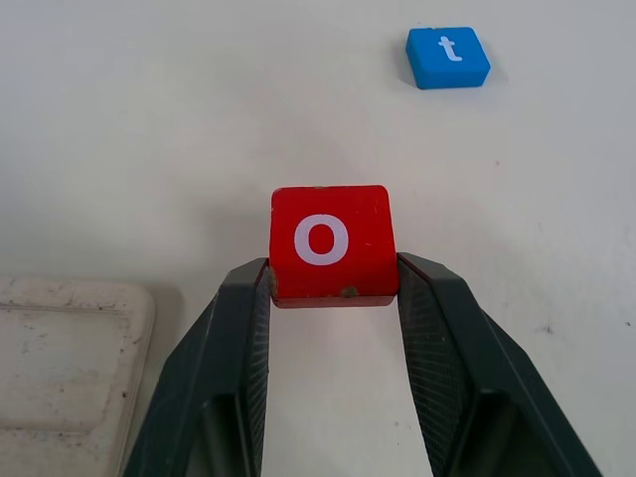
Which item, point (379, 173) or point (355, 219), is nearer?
point (355, 219)

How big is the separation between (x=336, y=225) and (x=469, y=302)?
4.3 cm

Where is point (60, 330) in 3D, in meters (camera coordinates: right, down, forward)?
(-0.081, 0.030, 0.125)

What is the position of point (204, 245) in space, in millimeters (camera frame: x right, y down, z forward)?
(-39, 3, 141)

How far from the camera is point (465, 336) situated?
2.55 inches

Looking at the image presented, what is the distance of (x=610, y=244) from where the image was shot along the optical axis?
0.480ft

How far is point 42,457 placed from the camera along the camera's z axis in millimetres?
109

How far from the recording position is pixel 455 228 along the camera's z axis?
147mm

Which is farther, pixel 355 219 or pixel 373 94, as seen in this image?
pixel 373 94

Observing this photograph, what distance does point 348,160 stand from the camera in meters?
0.161

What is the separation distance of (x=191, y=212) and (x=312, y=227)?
0.063 meters

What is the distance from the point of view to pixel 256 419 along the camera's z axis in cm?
6.9

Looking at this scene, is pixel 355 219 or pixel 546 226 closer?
pixel 355 219

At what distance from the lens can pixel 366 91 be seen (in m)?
0.179

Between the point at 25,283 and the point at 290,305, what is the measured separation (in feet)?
0.309

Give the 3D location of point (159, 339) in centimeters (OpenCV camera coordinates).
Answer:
(-4.9, 3.3, 12.6)

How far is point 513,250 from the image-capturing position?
14.4 centimetres

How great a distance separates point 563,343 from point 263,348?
10.7cm

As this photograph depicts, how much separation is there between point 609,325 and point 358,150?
110 millimetres

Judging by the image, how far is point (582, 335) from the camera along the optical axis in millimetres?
131

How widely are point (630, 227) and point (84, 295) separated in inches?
7.88
